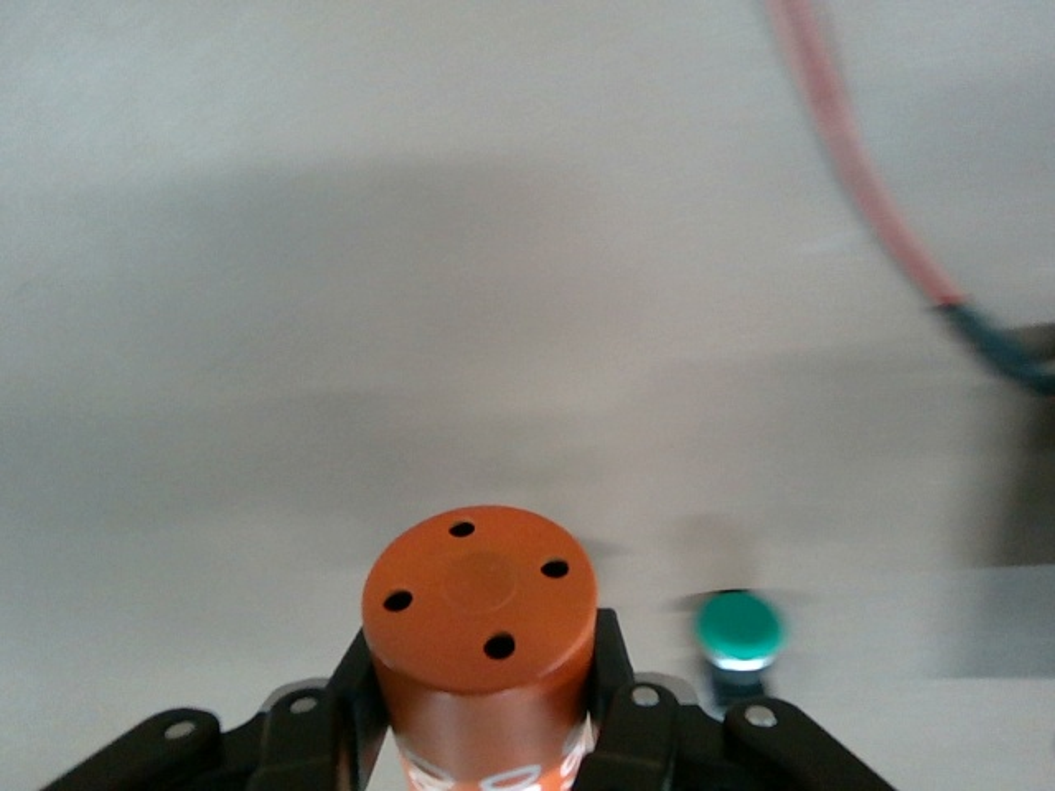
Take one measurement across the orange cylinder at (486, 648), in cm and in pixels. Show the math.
True size ≈ 4.2 cm
Edges: (368, 648), (594, 648)
Size in the image = 594 − 368 = 226 px
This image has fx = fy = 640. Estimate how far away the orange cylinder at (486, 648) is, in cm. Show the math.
Depth = focal length × true size ÷ size in the image = 640 × 4.2 ÷ 226 = 11.9 cm
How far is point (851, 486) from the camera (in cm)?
27.9
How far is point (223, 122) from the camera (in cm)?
22.9
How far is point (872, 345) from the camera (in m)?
0.250
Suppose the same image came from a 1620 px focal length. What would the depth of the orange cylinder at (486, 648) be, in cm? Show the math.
Depth = focal length × true size ÷ size in the image = 1620 × 4.2 ÷ 226 = 30.1 cm
